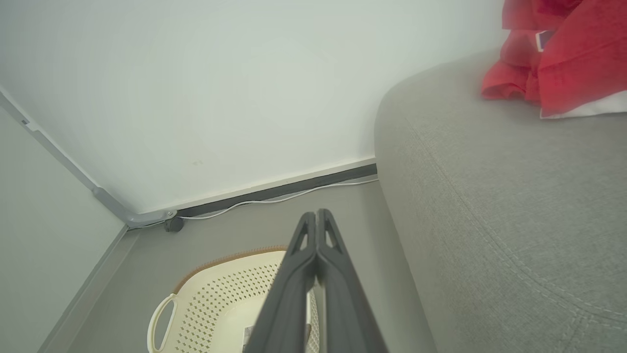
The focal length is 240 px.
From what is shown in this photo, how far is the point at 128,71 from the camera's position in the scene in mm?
603

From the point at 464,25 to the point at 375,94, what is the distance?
9.77 inches

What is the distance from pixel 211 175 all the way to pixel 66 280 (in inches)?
19.58

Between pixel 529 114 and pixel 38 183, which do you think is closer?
pixel 529 114

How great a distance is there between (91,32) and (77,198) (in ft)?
1.66

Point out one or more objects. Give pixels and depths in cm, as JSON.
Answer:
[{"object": "clothing", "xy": [563, 63], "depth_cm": 21.3}]

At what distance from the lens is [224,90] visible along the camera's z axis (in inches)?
25.22

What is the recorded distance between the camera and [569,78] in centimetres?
21.1

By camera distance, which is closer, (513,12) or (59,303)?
(513,12)

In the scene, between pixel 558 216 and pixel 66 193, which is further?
pixel 66 193

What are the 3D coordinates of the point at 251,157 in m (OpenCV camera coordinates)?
(-0.188, -0.073, 0.784)

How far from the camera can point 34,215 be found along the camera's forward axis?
63.1 centimetres

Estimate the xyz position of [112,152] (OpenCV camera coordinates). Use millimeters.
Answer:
(-620, -88, 756)

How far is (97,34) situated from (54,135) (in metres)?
0.38

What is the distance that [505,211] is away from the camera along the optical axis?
0.20m

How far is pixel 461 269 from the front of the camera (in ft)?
0.73

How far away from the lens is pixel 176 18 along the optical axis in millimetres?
531

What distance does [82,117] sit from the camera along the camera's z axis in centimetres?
67.6
